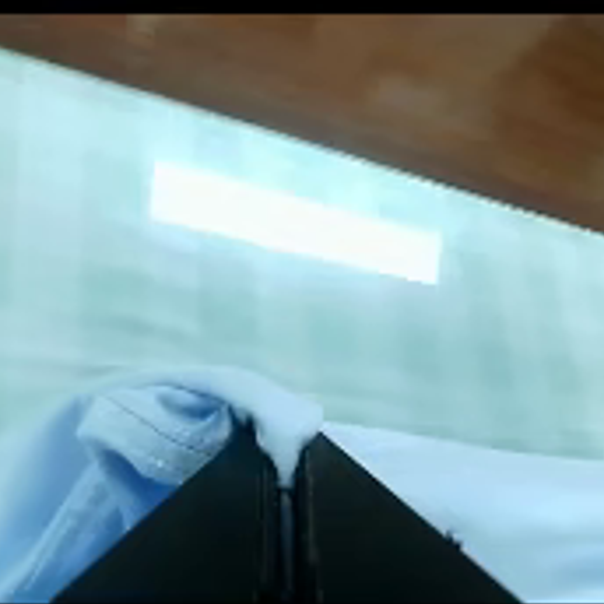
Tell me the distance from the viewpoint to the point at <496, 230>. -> About 0.736 m.
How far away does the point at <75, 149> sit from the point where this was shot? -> About 0.532 m.
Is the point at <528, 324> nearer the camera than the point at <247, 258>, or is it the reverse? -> The point at <247, 258>.
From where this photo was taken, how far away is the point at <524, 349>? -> About 0.686 m.
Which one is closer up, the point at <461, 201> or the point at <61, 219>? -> The point at <61, 219>.
